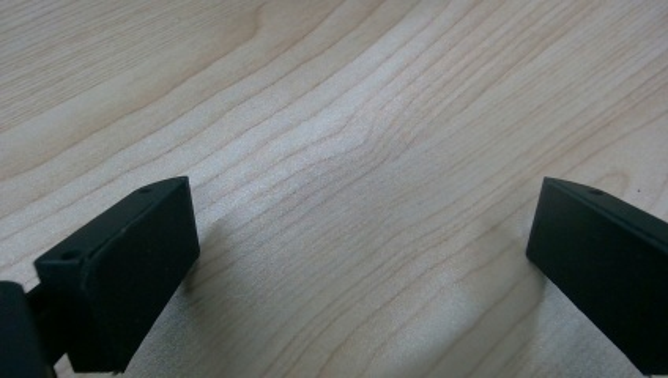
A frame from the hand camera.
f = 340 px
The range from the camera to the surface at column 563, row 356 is 117 millimetres.
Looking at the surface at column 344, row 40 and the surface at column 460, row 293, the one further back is the surface at column 344, row 40.
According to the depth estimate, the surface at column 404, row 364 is 116 millimetres from the camera.
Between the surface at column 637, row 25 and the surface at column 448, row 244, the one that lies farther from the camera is the surface at column 637, row 25.
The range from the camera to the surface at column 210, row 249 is 126 millimetres.
